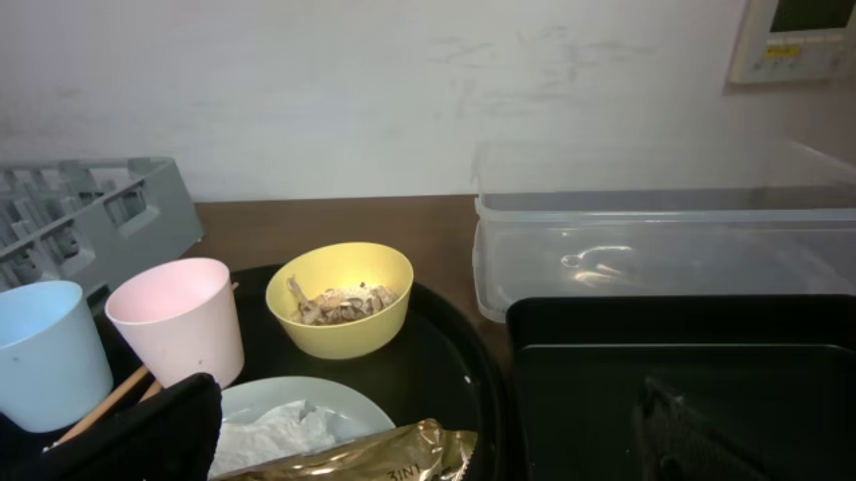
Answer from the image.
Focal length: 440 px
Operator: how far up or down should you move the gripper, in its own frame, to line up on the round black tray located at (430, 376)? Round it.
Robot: Down 15 centimetres.
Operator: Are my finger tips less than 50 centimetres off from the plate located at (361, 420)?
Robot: Yes.
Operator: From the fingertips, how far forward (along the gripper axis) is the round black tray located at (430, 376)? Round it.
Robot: 18 centimetres.
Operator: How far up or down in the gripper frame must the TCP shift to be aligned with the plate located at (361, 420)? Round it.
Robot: Down 15 centimetres.
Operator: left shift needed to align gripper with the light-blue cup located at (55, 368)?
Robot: Yes.
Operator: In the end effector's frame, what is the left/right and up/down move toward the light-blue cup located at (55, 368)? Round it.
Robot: Left 24 centimetres; down 12 centimetres.
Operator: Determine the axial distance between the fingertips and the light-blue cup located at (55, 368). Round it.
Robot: 14 centimetres.
